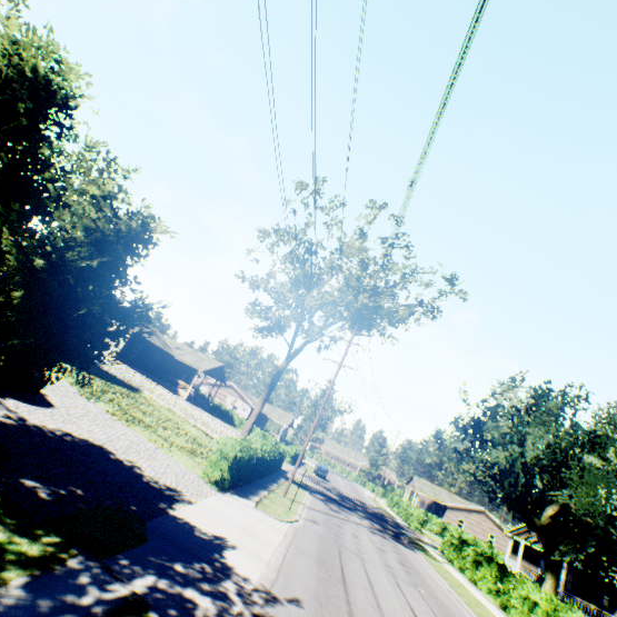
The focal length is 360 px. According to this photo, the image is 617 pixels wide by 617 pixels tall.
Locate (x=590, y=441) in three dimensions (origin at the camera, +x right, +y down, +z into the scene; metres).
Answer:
(18.39, 8.73, 24.03)

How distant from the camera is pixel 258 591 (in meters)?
8.49

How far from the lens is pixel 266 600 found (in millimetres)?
8276

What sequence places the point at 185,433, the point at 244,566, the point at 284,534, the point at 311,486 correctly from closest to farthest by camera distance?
the point at 244,566 → the point at 284,534 → the point at 185,433 → the point at 311,486

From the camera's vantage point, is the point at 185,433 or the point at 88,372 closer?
the point at 88,372

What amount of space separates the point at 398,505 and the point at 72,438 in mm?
52361

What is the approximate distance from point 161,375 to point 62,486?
41.5 m

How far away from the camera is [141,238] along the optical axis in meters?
7.82

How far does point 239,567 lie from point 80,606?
4928 millimetres

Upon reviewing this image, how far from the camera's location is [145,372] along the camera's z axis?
4301 centimetres

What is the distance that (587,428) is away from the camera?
916 inches

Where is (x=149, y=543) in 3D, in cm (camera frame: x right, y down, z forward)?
(-369, 542, 812)

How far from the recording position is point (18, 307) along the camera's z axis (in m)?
5.71

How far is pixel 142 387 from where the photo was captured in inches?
1242

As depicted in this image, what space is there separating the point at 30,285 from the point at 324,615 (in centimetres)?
1024

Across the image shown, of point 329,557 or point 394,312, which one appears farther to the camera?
point 394,312

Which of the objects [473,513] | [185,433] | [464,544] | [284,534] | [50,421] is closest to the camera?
[50,421]

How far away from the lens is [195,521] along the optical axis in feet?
35.3

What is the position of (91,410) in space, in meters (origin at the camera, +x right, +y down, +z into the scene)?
(-9.84, 4.64, 15.76)

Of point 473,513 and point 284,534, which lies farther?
point 473,513

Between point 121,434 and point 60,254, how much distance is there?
11.5 metres

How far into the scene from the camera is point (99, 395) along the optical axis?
19.9 m

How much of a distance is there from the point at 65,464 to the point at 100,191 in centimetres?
739
